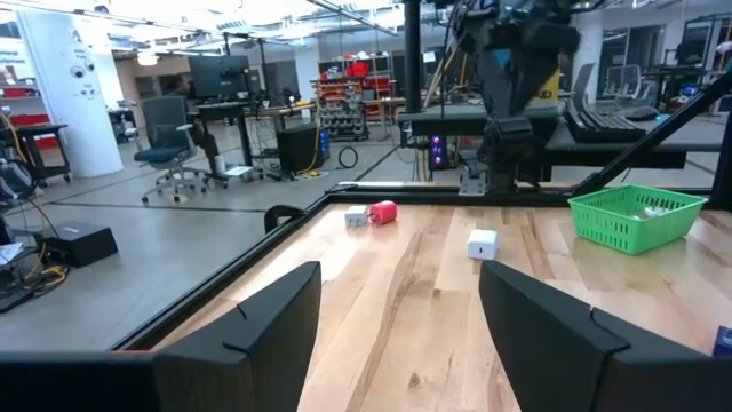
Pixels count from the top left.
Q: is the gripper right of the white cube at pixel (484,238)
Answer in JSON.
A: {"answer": false}
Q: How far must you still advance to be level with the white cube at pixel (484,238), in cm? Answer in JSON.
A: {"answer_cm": 38.0}
